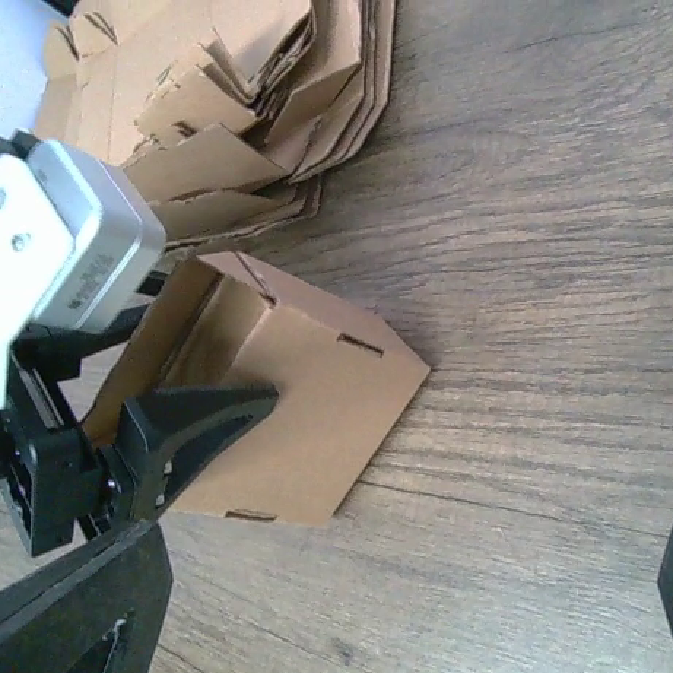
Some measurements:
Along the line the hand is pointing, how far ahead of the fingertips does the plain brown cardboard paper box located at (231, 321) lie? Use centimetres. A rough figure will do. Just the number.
16
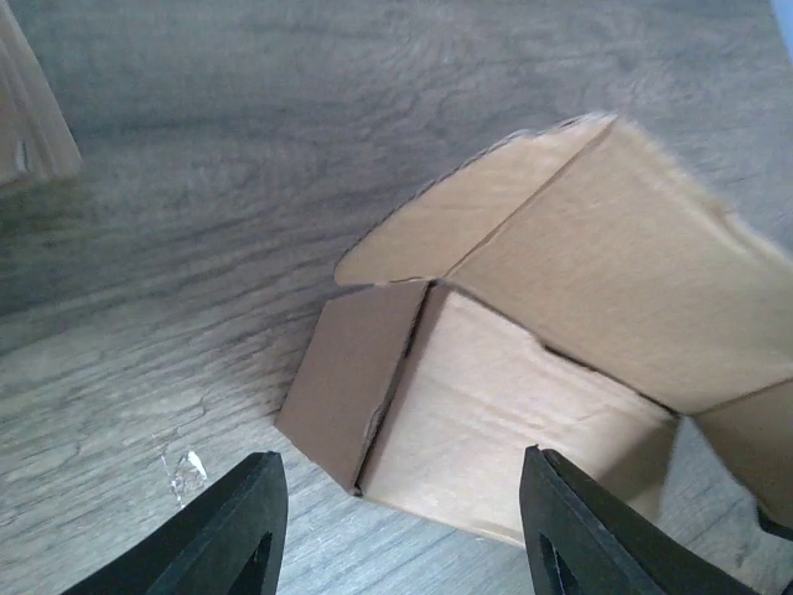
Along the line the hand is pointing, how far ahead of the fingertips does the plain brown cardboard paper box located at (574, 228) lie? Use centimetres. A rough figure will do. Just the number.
3
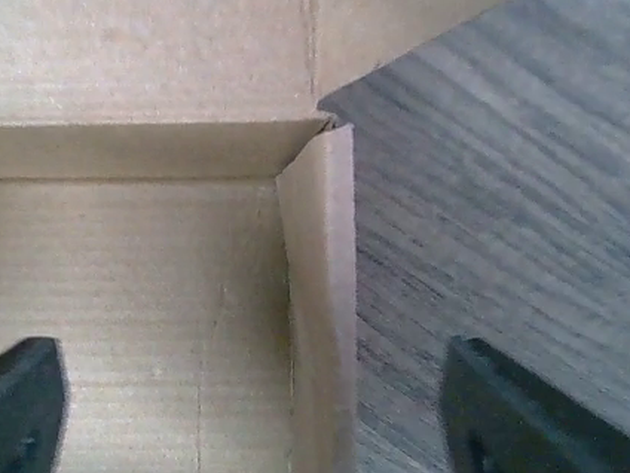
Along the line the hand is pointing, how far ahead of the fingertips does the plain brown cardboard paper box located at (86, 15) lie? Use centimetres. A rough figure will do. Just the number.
3
